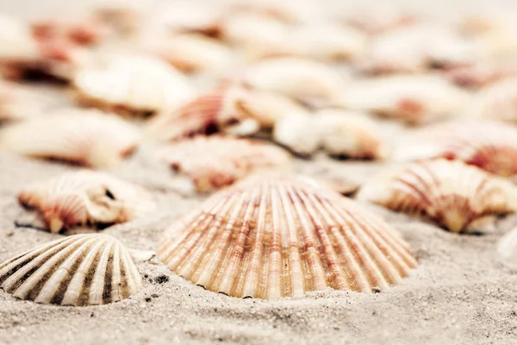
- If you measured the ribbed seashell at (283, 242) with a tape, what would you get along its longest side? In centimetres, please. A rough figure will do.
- 6cm
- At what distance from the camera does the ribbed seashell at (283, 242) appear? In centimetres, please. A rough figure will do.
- 15cm
